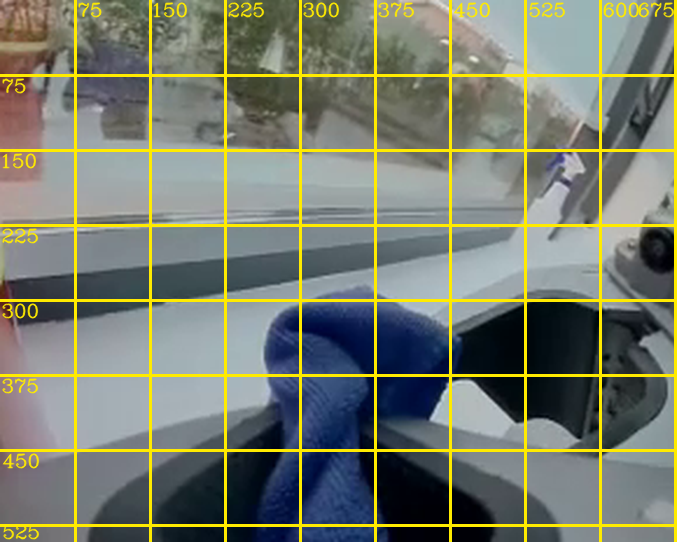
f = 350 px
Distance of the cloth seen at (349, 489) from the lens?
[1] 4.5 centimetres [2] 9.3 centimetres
[2]
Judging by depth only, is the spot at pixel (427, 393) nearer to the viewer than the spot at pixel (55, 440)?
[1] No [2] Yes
[2]
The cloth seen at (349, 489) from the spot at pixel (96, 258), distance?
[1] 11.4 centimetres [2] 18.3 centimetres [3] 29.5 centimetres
[3]
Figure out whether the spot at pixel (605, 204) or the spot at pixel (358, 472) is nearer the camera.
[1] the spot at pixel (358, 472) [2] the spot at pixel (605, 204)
[1]
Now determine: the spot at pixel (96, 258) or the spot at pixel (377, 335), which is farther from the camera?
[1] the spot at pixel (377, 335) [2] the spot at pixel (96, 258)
[2]
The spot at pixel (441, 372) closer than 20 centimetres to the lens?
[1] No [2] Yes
[2]
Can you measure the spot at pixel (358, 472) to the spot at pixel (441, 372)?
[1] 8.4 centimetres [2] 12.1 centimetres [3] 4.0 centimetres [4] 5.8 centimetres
[3]
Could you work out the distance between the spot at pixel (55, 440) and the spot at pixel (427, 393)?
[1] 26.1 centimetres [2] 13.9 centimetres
[1]
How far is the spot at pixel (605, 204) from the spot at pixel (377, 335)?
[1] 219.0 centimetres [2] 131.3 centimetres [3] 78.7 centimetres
[1]
